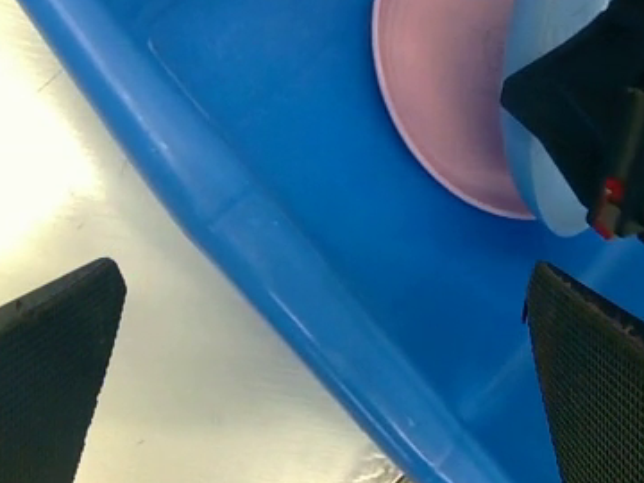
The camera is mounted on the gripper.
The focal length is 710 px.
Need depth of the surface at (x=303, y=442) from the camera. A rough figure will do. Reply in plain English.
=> Relative to the camera, the surface at (x=303, y=442) sits at a depth of 39 cm.
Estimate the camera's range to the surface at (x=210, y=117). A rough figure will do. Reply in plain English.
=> Seen from the camera, the surface at (x=210, y=117) lies at a depth of 36 cm.
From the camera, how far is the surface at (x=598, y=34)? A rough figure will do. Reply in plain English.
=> The range from the camera to the surface at (x=598, y=34) is 21 cm.
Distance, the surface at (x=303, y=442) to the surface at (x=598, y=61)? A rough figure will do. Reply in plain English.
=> Taking depth into account, the surface at (x=303, y=442) and the surface at (x=598, y=61) are 26 cm apart.
